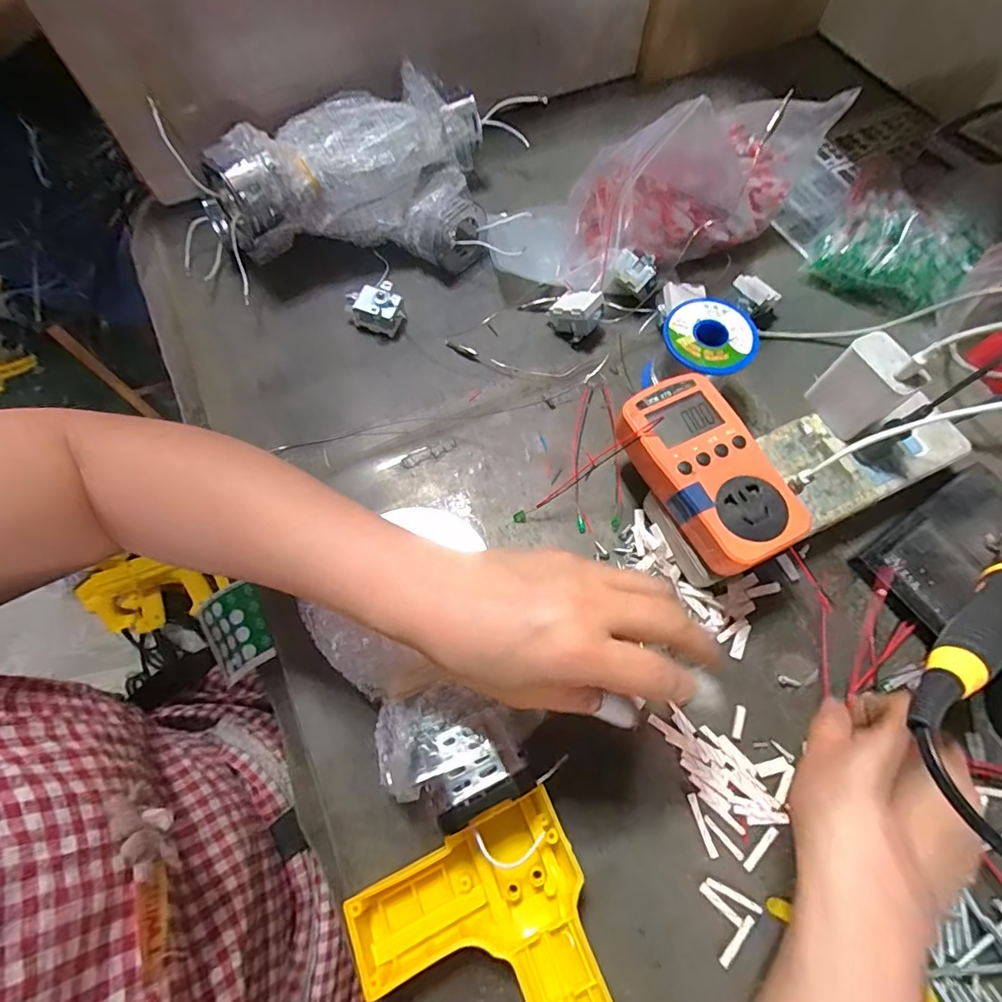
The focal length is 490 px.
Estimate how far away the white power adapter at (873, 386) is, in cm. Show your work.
Opposite edges: (825, 425), (905, 349)
Real size: about 7.5 cm
Apparent size = sqrt((905 - 825)^2 + (425 - 349)^2) = 110 px
Distance = focal length * real size / apparent size = 490 * 7.5 / 110 = 33.4 cm
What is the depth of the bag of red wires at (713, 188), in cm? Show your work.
Opposite edges: (568, 201), (856, 100)
Real size: about 25.7 cm
Apparent size = sqrt((856 - 568)^2 + (201 - 100)^2) = 305 px
Distance = focal length * real size / apparent size = 490 * 25.7 / 305 = 41.3 cm
